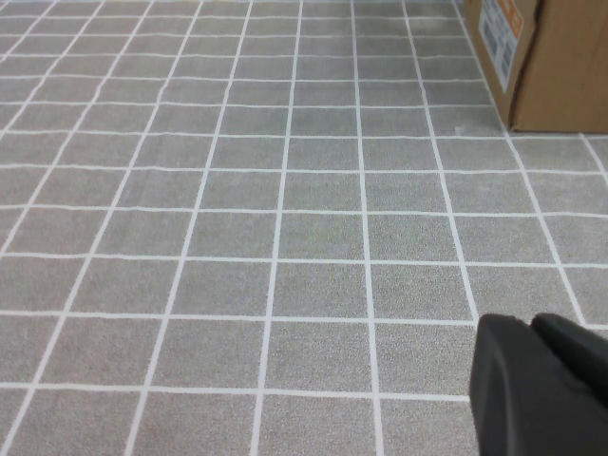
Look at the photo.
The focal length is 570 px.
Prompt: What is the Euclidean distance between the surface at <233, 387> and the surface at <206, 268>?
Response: about 7.4cm

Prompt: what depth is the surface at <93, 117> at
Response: about 41.1cm

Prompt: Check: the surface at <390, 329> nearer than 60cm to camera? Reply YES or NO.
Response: YES

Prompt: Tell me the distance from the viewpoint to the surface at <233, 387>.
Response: about 24.7cm

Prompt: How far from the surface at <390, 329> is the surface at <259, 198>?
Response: about 11.9cm

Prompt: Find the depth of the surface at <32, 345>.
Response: about 26.5cm

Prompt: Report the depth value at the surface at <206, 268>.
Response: about 29.9cm

